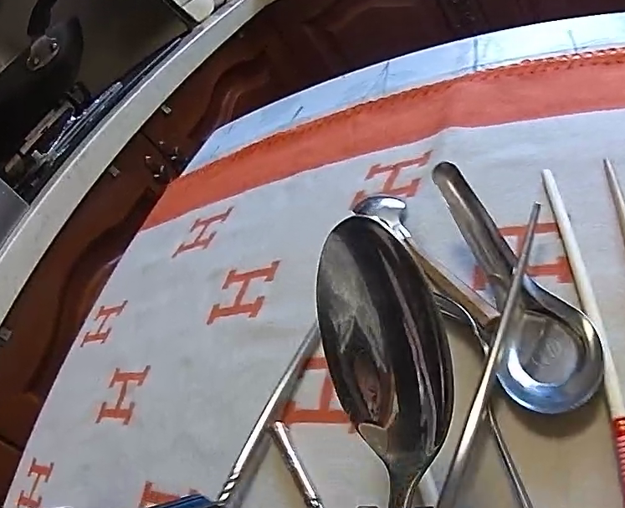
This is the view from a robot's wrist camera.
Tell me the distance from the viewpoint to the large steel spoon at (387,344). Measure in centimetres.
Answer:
12.8 centimetres.
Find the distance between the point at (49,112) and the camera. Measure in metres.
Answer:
It's roughly 0.809 metres from the lens.
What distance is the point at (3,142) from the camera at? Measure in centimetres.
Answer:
Maybe 75.1 centimetres.
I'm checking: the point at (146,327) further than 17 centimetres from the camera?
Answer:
Yes
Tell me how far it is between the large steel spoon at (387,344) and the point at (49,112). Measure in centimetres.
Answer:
Straight line: 88.7 centimetres.
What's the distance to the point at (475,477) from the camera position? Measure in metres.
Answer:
0.157 metres.
